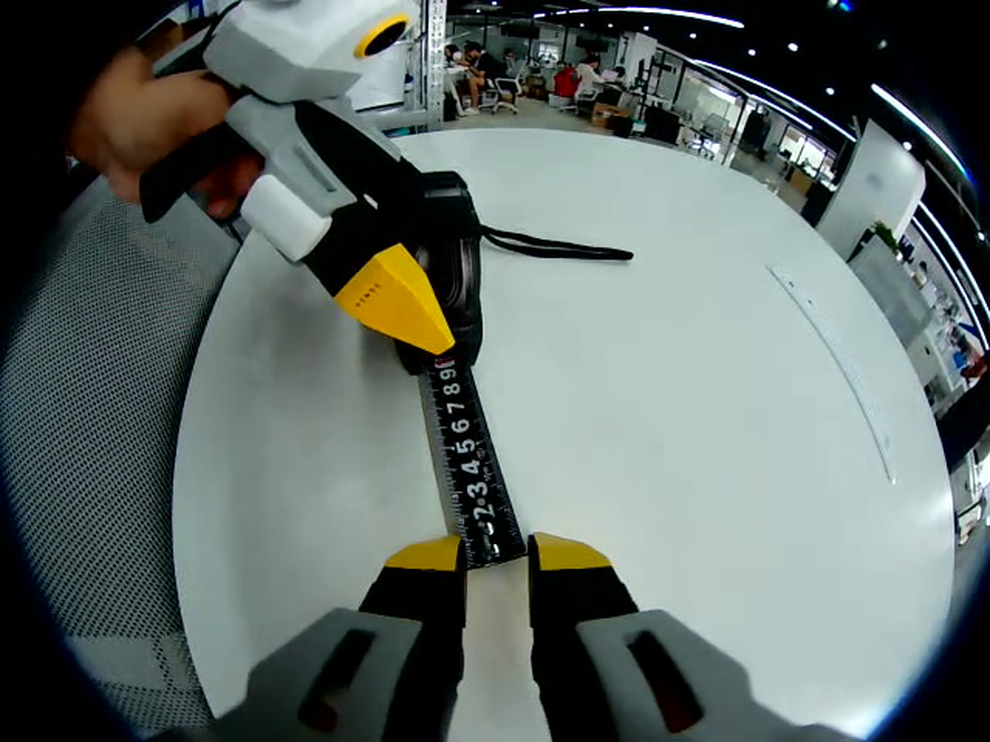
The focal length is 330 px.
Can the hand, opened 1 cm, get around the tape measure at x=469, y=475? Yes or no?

no

